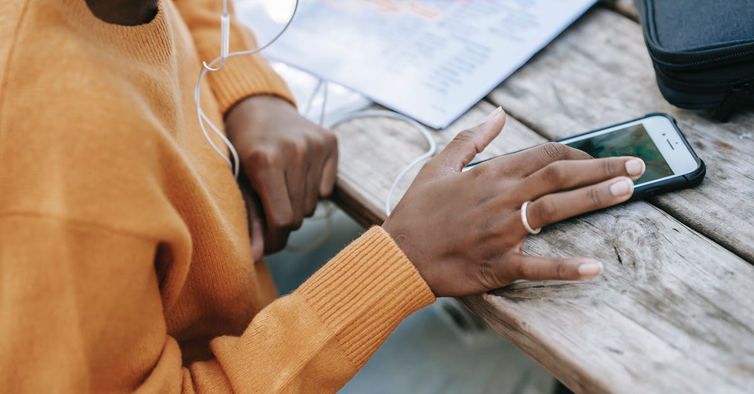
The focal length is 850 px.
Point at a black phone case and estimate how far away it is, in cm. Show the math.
Position in the image: (660, 185)
Edge pixels: (470, 164), (705, 173)
Span in pixels = √((705 - 470)² + (173 - 164)²) = 235 px
Physical span ≈ 14.0 cm
Depth = focal length · physical span / span in pixels = 850 · 14.0 / 235 = 50.6 cm
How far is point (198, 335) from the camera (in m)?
0.566
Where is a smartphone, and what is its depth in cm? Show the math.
Position in the image: (651, 149)
Edge pixels: (476, 163), (705, 169)
Span in pixels = √((705 - 476)² + (169 - 163)²) = 229 px
Physical span ≈ 14.2 cm
Depth = focal length · physical span / span in pixels = 850 · 14.2 / 229 = 52.7 cm
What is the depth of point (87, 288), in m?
0.415
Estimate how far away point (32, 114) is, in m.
0.395
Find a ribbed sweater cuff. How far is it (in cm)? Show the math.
Position in the image: (366, 293)
Edge pixels: (337, 338), (399, 247)
Span in pixels = √((399 - 337)² + (338 - 247)²) = 110 px
Physical span ≈ 6.5 cm
Depth = focal length · physical span / span in pixels = 850 · 6.5 / 110 = 50.2 cm
